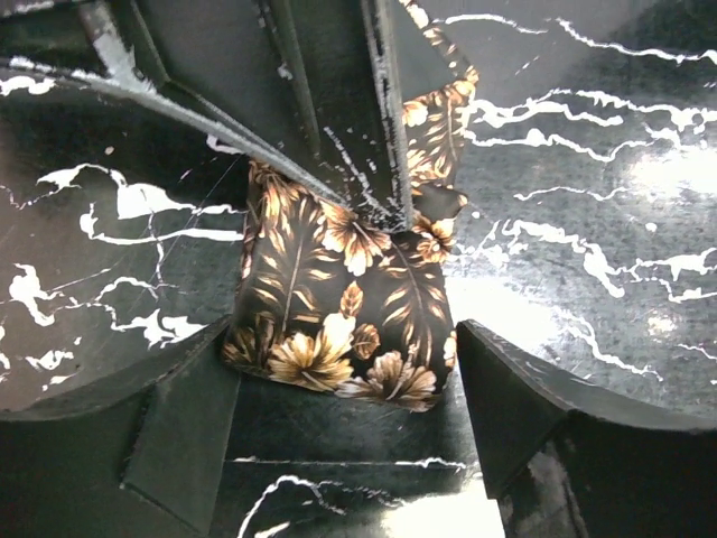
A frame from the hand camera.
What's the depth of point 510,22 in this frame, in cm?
18.7
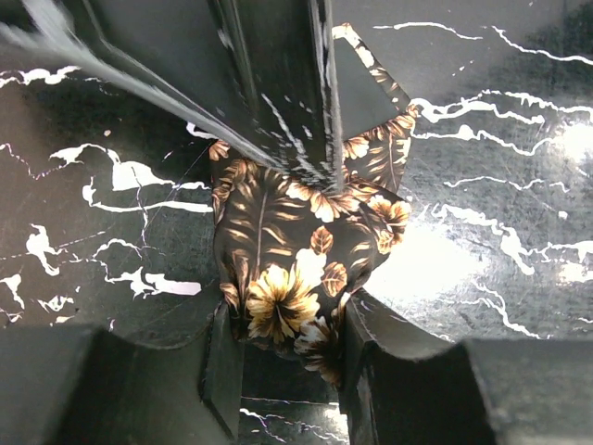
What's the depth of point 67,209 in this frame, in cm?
15.7
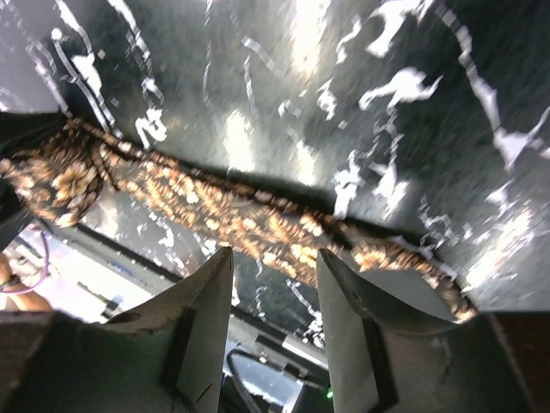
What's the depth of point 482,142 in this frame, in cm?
9.8
